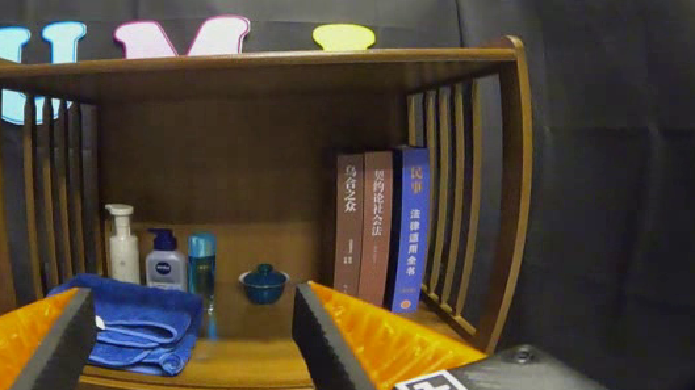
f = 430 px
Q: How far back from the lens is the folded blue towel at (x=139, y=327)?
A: around 428 millimetres
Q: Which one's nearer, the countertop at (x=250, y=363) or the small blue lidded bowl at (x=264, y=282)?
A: the countertop
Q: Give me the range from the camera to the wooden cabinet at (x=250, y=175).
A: around 721 millimetres
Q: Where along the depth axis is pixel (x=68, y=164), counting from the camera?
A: around 523 millimetres
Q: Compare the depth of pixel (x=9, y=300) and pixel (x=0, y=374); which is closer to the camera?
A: pixel (x=0, y=374)
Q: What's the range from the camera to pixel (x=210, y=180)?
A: around 709 millimetres
